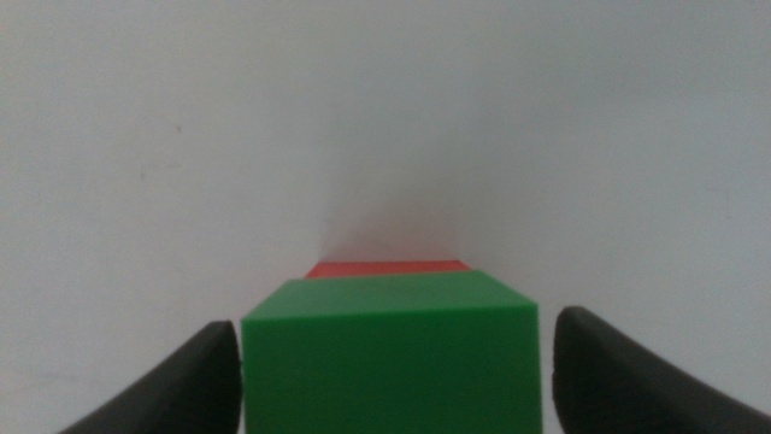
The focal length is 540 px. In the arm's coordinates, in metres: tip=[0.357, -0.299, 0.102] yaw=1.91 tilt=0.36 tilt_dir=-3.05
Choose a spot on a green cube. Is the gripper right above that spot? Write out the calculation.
Green cube: at (398, 353)
Spot straight below the gripper: (403, 359)
Error right in the picture ≈ -0.004 m
Error up in the picture ≈ 0.009 m
Picture right, in the arm's axes = (cos(yaw), sin(yaw)) = (cos(1.91), sin(1.91)) = (-0.333, 0.943)
Picture up, in the arm's axes = (-sin(yaw), cos(yaw)) = (-0.943, -0.333)
Move = error right * picture right + error up * picture up = -0.004 * (-0.333, 0.943) + 0.009 * (-0.943, -0.333) = (-0.007, -0.007) m
Target = tip + move = (0.357, -0.299) + (-0.007, -0.007) = (0.350, -0.306) m
Distance to move = sqrt((-0.007)^2 + (-0.007)^2) = 0.010 m
Lined up (within 0.02 m)? 0.010 < 0.02, so yes
